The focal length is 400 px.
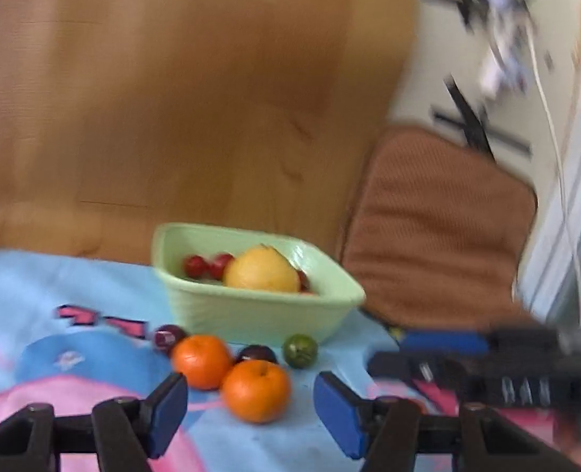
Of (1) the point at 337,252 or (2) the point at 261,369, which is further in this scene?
(1) the point at 337,252

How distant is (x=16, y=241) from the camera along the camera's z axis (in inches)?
14.55

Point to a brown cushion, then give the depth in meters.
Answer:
[432, 238], 0.545 meters

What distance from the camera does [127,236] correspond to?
430 mm

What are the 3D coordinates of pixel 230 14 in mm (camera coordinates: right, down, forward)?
(-58, -240, 373)

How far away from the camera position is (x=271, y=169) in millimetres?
468

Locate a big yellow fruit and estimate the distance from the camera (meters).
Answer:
[261, 270], 0.328 meters

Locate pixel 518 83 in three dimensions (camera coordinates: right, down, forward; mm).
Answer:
(316, -219, 451)

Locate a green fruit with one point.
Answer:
(300, 350)

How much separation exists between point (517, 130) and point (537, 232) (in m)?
0.206

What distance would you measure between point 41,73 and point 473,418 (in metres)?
0.467

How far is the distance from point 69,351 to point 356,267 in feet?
1.215

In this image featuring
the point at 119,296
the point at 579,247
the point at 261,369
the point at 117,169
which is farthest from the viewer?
the point at 579,247

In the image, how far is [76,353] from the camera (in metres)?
0.230

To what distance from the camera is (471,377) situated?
14.2 cm

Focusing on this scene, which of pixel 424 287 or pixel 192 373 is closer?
pixel 192 373

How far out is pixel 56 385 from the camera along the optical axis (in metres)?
0.196

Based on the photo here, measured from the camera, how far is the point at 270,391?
212mm

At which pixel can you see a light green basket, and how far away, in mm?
(247,314), 283 mm

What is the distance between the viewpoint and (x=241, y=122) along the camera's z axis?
43.1 cm

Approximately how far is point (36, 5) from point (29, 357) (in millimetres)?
369
